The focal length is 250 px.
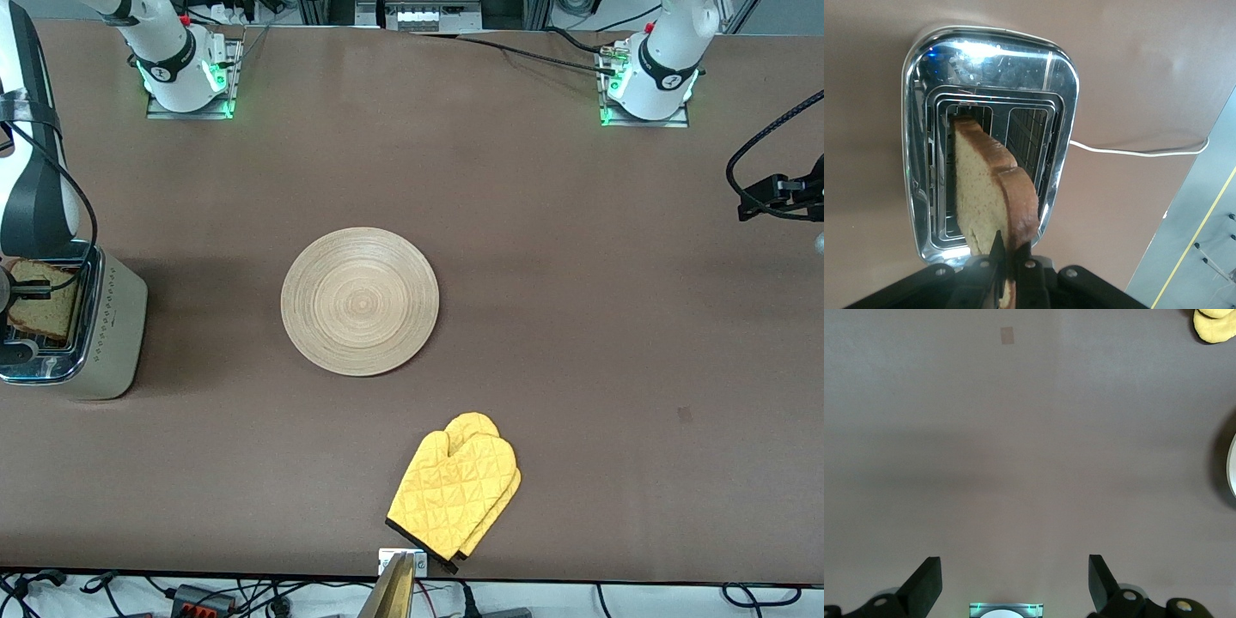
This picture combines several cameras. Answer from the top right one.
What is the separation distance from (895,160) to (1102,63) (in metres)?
0.376

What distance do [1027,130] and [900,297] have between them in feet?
0.662

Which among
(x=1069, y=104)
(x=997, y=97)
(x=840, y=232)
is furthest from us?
(x=840, y=232)

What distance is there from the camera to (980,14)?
0.331m

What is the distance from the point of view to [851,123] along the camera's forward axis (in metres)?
0.335

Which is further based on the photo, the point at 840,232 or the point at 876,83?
the point at 840,232

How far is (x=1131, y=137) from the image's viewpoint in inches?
21.24

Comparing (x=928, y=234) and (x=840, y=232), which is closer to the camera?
(x=928, y=234)

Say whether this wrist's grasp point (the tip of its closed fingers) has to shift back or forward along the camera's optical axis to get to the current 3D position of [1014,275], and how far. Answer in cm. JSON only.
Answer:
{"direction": "back", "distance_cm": 3.4}

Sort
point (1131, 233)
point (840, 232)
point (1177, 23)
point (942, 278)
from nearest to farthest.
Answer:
point (942, 278), point (840, 232), point (1177, 23), point (1131, 233)

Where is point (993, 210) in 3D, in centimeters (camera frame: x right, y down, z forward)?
(-2.3, 3.3, 15.1)

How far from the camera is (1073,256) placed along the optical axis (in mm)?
668

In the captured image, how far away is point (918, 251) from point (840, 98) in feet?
0.742

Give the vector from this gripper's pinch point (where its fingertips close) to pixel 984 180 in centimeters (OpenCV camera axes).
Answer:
(-1.9, -4.4, -0.4)

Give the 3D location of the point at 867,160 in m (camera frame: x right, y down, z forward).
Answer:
(-0.242, 0.008, 0.364)

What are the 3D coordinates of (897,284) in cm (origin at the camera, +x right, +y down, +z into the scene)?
(-5.5, 5.3, 10.1)

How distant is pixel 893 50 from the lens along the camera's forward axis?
0.315 m

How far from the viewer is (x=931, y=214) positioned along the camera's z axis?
0.237 meters

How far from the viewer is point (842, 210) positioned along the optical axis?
384 millimetres

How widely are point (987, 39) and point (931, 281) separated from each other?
163mm

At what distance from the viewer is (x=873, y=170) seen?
0.373 m

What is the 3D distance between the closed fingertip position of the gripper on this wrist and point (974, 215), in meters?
0.046

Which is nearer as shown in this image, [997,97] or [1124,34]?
[997,97]

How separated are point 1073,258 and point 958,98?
0.602 m

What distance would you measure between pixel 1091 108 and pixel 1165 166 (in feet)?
0.995

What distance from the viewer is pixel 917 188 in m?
0.220

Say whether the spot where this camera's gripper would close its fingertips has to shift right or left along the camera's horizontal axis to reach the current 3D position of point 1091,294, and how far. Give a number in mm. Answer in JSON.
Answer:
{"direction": "right", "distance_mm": 34}
